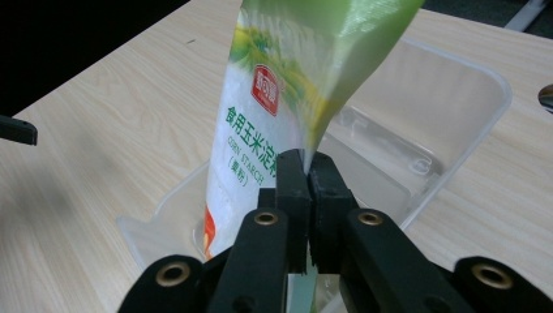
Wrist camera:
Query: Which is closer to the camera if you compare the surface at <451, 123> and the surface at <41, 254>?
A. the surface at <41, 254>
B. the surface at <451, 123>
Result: B
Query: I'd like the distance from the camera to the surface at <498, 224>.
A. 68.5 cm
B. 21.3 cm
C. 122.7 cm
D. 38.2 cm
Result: B
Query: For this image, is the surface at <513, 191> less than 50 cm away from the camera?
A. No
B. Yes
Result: B
